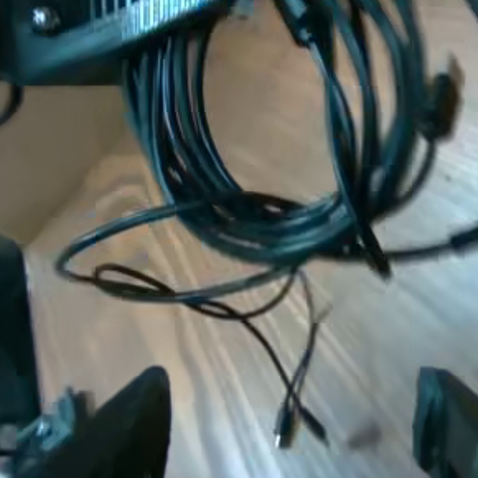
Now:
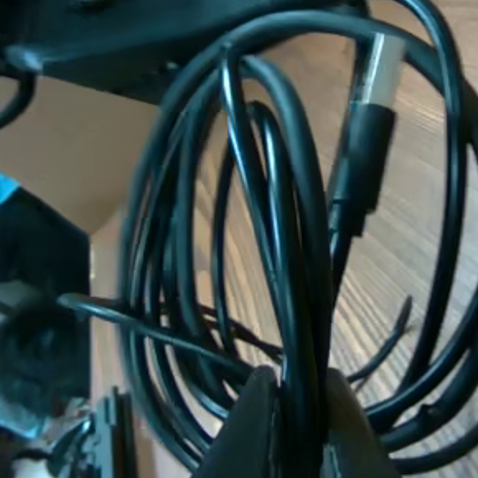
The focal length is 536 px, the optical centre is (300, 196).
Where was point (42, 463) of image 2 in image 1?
[3, 461]
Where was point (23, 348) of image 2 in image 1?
out of view
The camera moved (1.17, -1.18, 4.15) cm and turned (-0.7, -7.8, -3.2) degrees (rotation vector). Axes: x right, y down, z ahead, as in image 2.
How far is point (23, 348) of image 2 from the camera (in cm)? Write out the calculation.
Same point in image 1: out of view, so can't triangulate
Depth by eye ≈ 208.5 cm
